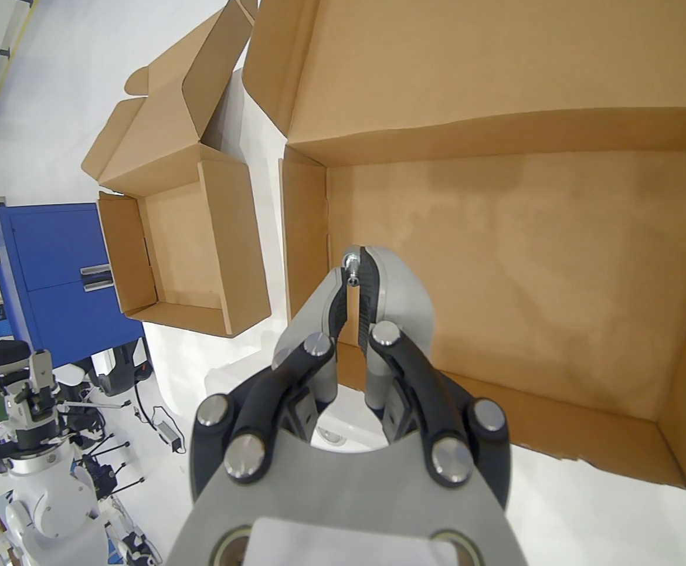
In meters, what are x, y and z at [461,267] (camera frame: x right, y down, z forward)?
(0.109, -0.014, 0.251)

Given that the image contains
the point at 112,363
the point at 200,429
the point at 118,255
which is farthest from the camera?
the point at 112,363

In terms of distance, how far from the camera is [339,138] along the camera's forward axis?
216mm

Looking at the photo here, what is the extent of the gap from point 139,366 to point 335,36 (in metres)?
2.208

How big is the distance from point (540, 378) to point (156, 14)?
2397 mm

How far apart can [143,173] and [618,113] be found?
51.5 cm

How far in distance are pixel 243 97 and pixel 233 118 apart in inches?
1.15

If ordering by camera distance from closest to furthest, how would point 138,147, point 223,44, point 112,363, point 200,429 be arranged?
1. point 200,429
2. point 223,44
3. point 138,147
4. point 112,363

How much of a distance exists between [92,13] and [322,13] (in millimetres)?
3044

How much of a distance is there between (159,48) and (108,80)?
703mm

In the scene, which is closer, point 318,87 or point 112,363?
point 318,87

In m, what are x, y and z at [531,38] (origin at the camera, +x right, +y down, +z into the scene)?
(0.114, -0.146, 0.151)

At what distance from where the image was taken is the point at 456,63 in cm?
17.1

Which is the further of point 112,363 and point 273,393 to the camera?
point 112,363

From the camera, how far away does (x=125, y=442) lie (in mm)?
2579

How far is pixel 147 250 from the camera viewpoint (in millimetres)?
529

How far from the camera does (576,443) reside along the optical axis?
19.6 cm

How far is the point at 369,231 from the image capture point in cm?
28.6

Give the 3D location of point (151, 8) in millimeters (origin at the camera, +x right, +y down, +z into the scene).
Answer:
(-1143, -1630, 1446)

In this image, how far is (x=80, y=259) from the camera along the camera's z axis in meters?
1.021

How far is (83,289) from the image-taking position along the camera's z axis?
1.014 meters

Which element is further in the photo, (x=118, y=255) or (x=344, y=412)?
(x=118, y=255)

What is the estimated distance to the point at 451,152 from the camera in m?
0.220
